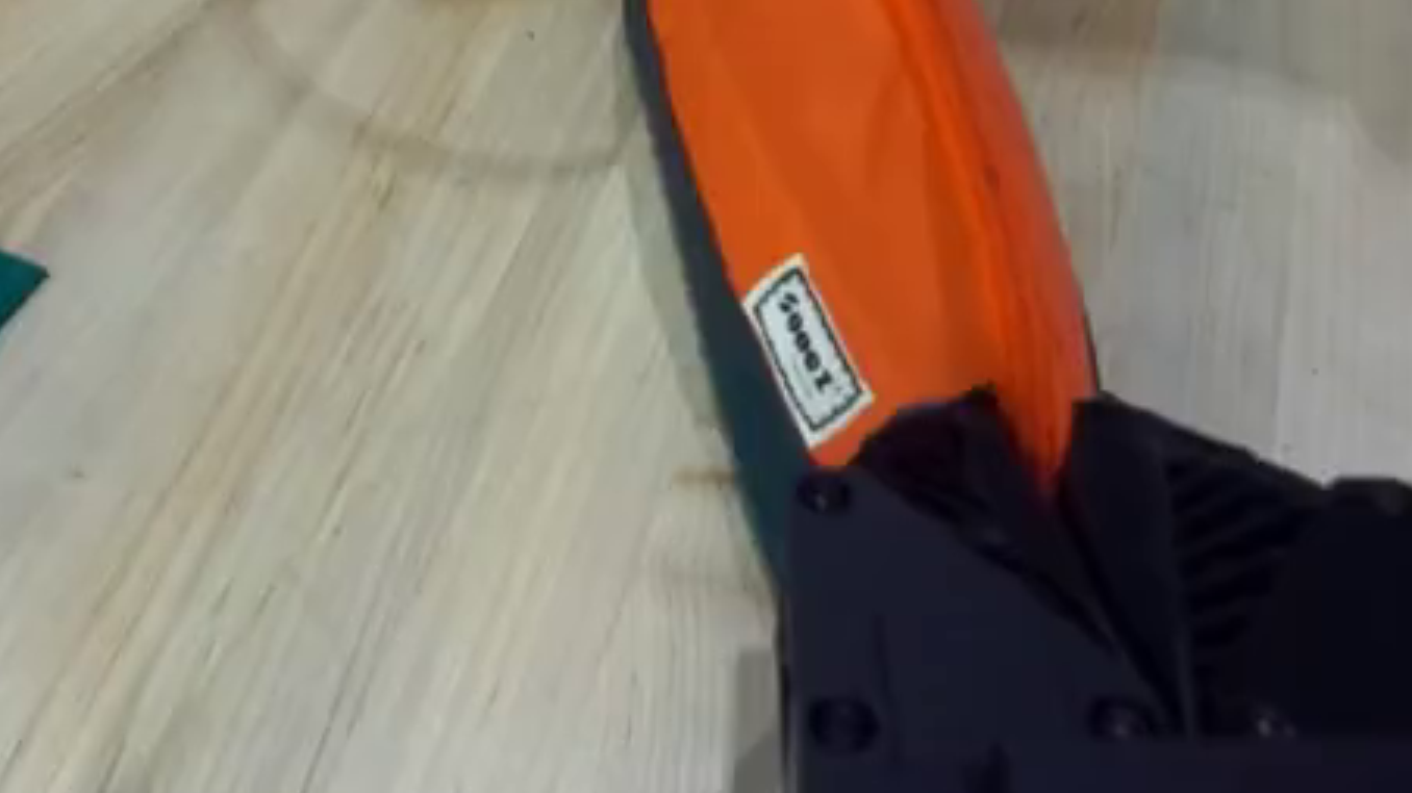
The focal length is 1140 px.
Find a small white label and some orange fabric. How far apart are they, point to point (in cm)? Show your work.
Small white label: pixel (816, 373), depth ~ 22.1 cm
Orange fabric: pixel (851, 120), depth ~ 21.5 cm
Gap in the image plane ~ 4.8 cm
Depth gap = 22.1 - 21.5 = 0.6 cm
Total distance = sqrt(gap in the image plane**2 + depth gap**2) = sqrt(4.8**2 + 0.6**2) = 4.8 cm
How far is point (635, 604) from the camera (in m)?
0.254
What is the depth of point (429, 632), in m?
0.250
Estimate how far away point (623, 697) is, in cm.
24.4
